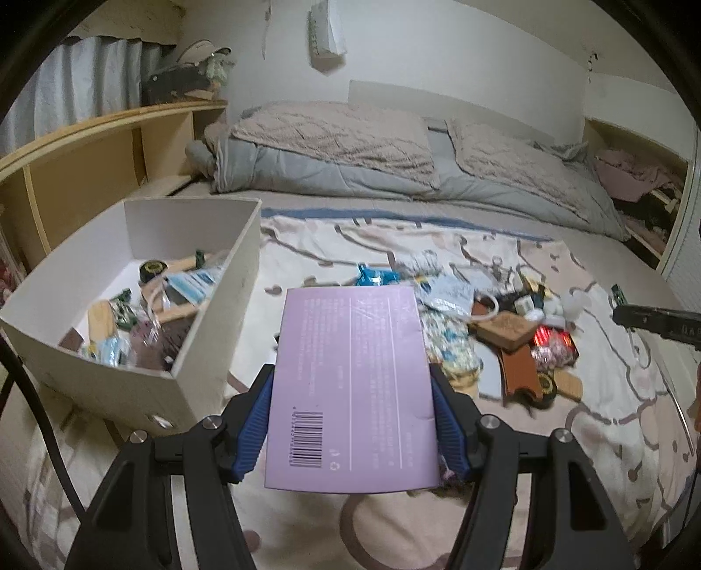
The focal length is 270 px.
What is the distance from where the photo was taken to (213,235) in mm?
377

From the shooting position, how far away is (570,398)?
9.50 inches

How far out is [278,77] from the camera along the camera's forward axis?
0.855 meters

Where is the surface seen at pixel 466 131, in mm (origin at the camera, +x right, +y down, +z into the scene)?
(485, -693, 863)

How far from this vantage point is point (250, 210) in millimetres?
361

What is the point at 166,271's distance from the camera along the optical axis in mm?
338

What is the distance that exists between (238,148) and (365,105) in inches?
23.05

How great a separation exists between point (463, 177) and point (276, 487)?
973 millimetres

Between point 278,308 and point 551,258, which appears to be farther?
point 551,258

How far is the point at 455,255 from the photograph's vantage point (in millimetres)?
492

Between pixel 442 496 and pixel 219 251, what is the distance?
17.13 inches

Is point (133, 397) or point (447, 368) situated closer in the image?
point (133, 397)

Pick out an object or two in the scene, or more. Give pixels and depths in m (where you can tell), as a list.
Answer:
- patterned blanket [604,430]
- flat purple box [350,386]: 0.100 m
- white cardboard bin [210,346]: 0.191 m

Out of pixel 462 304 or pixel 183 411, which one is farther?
pixel 462 304

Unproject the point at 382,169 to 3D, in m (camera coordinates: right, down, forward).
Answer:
(0.109, -0.411, 0.767)

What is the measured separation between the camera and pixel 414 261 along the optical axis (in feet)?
1.341

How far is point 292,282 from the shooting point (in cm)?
40.6

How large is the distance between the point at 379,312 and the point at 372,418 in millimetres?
48
